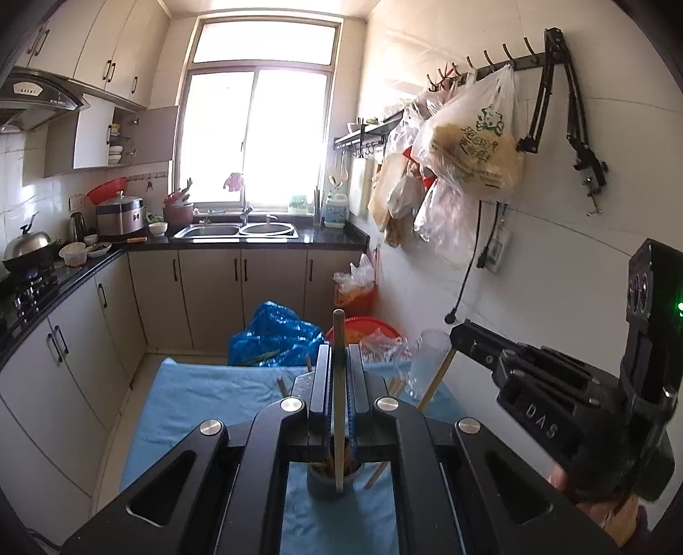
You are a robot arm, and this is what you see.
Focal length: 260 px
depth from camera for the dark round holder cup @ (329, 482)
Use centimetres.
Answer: about 28 centimetres
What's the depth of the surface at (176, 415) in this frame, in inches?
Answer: about 16 inches
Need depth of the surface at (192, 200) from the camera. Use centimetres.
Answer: about 170 centimetres
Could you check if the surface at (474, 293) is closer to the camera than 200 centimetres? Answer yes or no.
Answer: yes
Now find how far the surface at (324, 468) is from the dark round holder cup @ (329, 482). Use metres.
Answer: about 0.02 metres
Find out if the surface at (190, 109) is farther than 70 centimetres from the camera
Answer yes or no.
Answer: yes
